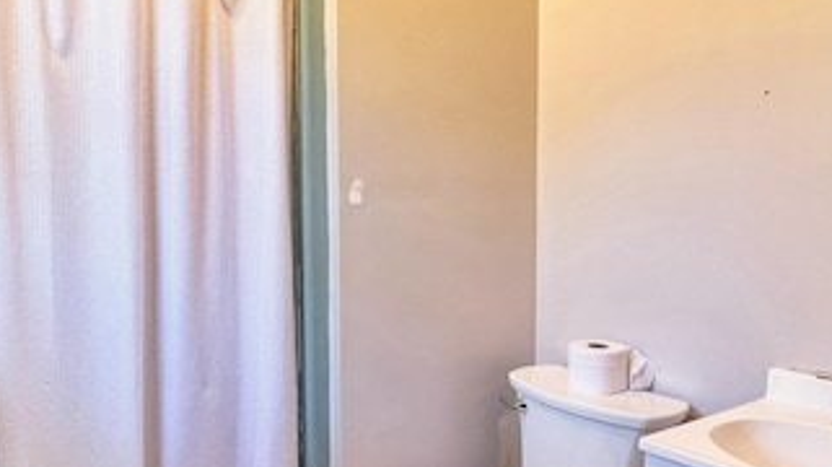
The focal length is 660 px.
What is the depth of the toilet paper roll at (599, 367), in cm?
151.7
